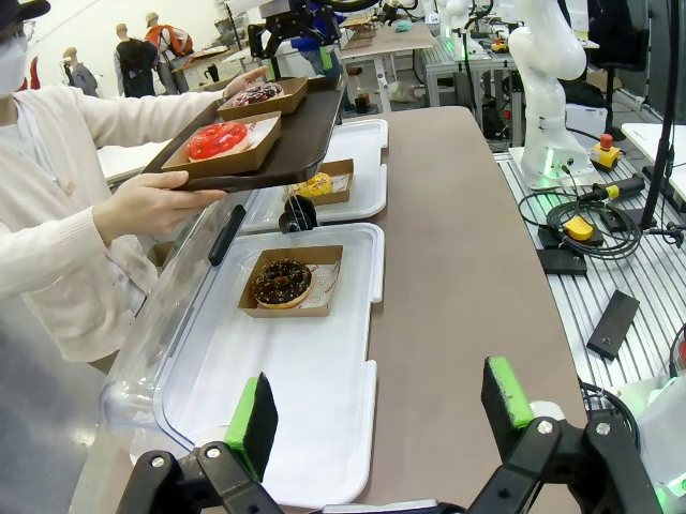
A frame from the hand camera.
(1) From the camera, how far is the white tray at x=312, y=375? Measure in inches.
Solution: Maybe 18.7 in.
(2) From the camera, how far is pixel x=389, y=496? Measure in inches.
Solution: Maybe 13.7 in.
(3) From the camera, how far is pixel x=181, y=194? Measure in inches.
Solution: Maybe 17.0 in.
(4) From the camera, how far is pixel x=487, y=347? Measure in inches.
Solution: Maybe 18.1 in.
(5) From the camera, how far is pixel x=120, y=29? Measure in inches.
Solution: Maybe 130.0 in.
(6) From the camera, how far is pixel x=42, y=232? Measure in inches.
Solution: Maybe 15.7 in.
